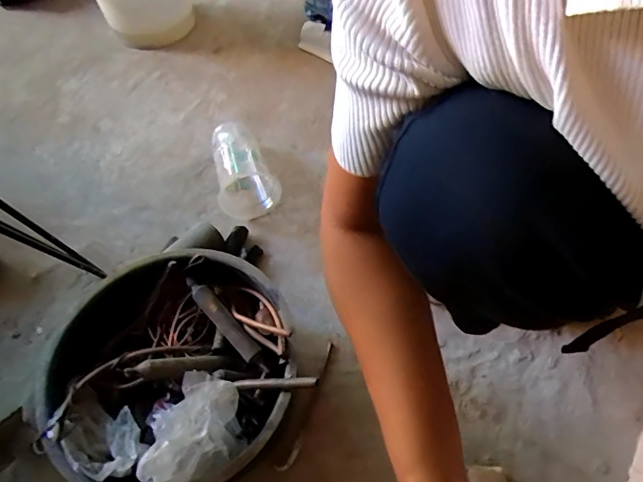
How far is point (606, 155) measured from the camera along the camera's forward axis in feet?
0.639

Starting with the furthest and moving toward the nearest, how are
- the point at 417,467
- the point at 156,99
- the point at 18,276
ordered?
the point at 156,99 > the point at 18,276 > the point at 417,467

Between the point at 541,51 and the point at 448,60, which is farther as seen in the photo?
the point at 448,60

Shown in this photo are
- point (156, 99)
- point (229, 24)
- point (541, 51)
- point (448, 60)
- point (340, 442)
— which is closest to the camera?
point (541, 51)

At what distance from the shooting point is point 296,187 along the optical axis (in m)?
0.712

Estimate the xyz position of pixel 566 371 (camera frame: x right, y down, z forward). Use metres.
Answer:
(0.306, 0.163, 0.559)

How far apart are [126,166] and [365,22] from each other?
0.596 metres

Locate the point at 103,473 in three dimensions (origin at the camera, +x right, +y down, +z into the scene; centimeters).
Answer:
(-18.0, 19.3, 39.4)

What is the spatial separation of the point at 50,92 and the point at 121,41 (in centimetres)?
16.9

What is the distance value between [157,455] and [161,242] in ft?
1.187

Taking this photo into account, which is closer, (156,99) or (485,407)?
(485,407)

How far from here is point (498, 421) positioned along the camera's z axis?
1.709 ft

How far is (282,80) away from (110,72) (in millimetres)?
316

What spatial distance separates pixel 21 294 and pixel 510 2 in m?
0.669

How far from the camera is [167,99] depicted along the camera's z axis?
80.3 centimetres

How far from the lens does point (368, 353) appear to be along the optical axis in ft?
1.146

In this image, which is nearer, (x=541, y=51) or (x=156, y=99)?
(x=541, y=51)

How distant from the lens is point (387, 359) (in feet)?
1.135

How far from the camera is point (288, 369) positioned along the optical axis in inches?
17.00

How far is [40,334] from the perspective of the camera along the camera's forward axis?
23.62 inches

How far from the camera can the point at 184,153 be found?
2.441 ft

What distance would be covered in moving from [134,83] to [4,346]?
483mm

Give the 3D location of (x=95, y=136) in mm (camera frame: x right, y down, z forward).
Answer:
(-364, -169, 764)
